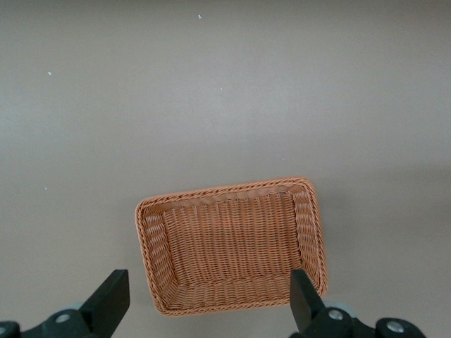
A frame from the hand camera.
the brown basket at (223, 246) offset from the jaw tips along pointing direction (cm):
40
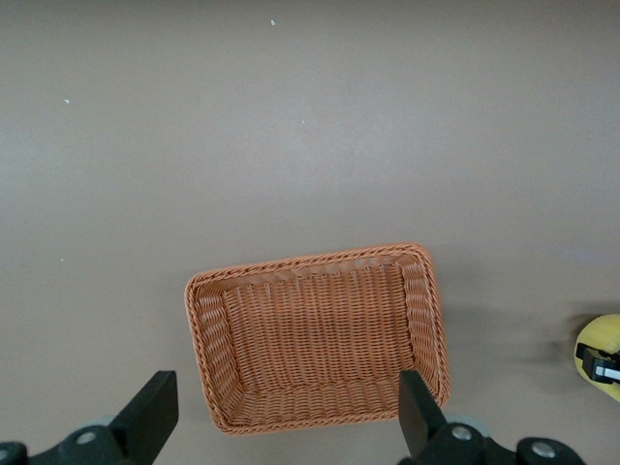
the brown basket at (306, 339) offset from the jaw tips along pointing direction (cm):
40
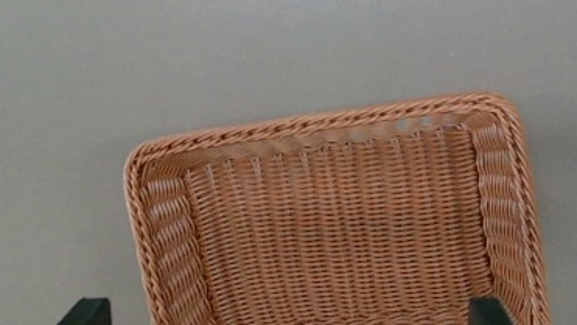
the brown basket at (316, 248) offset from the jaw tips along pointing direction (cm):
40
